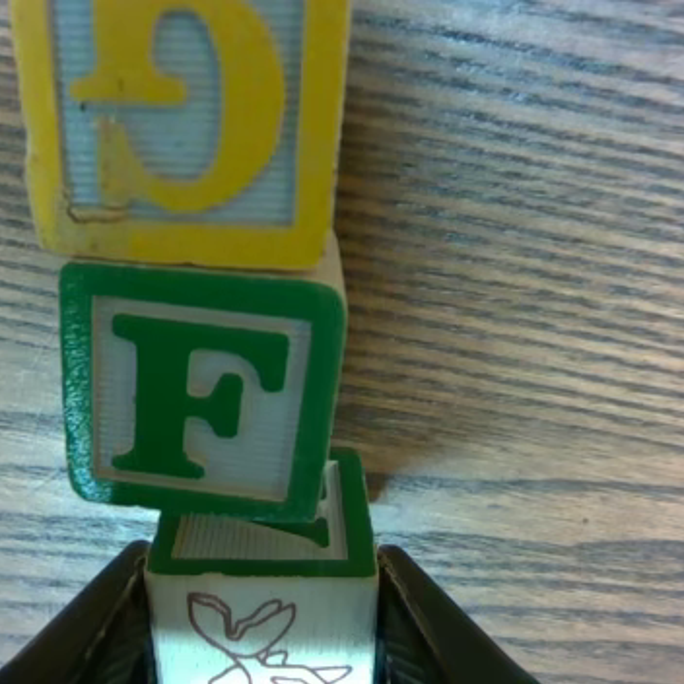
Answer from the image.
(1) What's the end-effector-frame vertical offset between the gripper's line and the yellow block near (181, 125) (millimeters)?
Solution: 66 mm up
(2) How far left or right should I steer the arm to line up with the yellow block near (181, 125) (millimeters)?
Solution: 7 mm to the left
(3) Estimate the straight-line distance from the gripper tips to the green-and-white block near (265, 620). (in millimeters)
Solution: Approx. 14 mm
